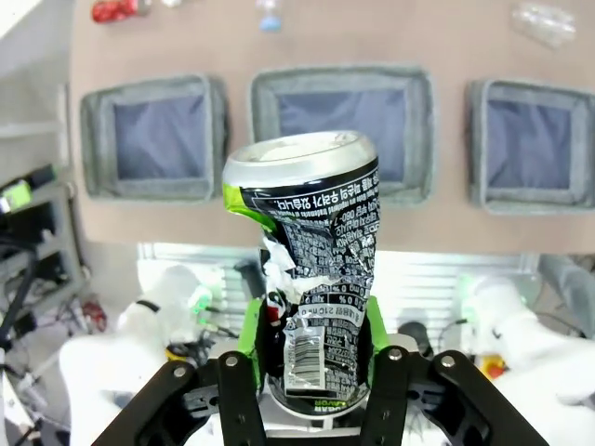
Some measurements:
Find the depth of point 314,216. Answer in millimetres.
~97 millimetres

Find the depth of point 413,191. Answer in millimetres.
~551 millimetres

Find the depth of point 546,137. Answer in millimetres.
~505 millimetres

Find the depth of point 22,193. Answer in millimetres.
~298 millimetres

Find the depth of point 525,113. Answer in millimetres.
~500 millimetres

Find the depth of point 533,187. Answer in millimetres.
~537 millimetres

